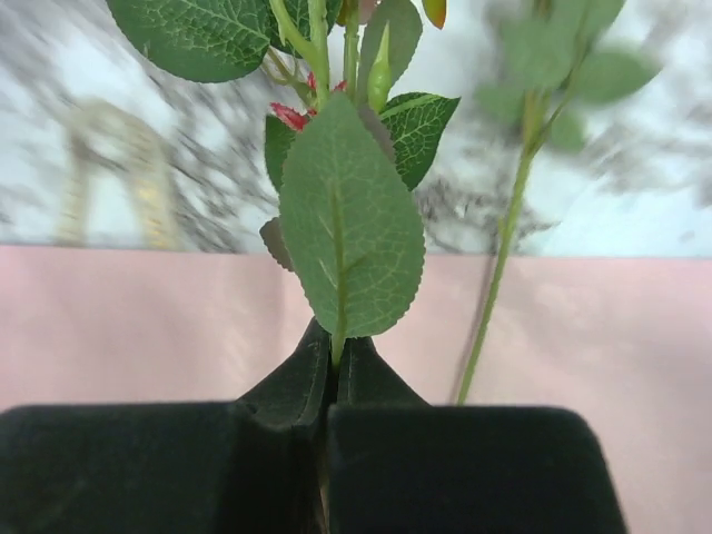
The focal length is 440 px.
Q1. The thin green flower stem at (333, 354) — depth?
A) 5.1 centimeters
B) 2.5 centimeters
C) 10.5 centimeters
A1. C)

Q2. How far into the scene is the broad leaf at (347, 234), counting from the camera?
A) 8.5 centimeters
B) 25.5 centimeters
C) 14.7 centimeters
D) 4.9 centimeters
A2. A)

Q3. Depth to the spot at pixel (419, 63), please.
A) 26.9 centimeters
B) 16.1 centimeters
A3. A)

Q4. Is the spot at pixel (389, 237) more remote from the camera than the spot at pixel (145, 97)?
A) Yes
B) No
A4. B)

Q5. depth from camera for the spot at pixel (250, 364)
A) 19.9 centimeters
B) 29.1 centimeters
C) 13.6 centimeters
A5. B)

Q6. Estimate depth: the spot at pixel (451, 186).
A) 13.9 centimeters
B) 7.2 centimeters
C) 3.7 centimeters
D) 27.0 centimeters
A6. D)

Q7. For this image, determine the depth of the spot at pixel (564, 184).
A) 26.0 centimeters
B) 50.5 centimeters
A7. A)

